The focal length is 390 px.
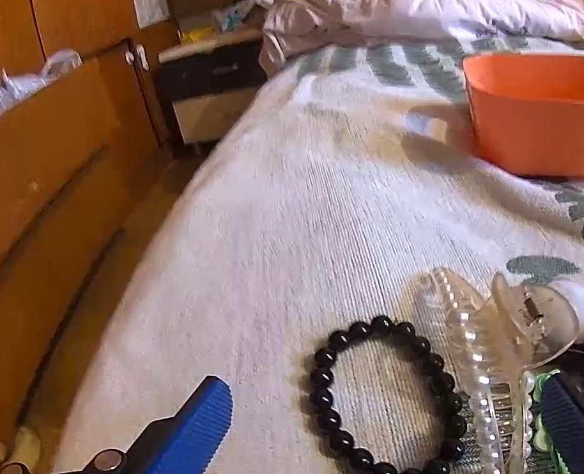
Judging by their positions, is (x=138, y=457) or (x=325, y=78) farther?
(x=325, y=78)

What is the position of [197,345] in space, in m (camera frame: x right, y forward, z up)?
(-0.049, 0.189, -0.053)

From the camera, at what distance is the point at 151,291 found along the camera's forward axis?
24.7 cm

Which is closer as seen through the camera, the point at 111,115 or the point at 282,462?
the point at 282,462

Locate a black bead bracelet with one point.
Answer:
(386, 404)

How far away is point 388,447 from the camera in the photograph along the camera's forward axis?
0.406 feet

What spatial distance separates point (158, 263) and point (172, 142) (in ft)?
4.431

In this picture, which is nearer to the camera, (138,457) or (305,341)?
(138,457)

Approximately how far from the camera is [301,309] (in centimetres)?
18.6

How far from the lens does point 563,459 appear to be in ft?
0.231

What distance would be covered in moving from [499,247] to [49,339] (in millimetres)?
877

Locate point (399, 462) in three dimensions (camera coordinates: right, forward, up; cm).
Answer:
(3.4, 11.8, -7.9)

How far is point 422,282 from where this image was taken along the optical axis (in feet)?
0.602

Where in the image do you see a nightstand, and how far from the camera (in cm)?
(210, 75), 127.2 cm

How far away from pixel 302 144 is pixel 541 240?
0.719 feet

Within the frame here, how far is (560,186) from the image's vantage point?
0.757ft

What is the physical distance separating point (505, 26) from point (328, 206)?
603 millimetres

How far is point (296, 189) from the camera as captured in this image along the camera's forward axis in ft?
0.910

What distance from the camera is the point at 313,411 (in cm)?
14.2
